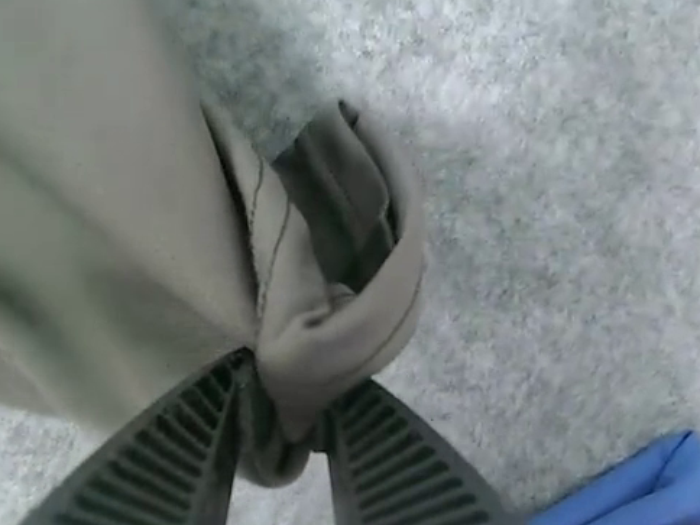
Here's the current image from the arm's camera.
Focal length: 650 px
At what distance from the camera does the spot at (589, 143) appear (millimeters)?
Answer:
About 233 millimeters.
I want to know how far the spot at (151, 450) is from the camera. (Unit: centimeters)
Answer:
About 9.8 centimeters.
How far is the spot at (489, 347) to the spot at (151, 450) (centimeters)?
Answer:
About 15.9 centimeters.
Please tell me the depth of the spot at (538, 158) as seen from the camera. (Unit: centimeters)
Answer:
About 23.0 centimeters.
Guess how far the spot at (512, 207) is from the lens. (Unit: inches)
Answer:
About 9.1 inches.
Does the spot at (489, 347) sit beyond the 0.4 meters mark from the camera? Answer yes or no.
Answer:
No.
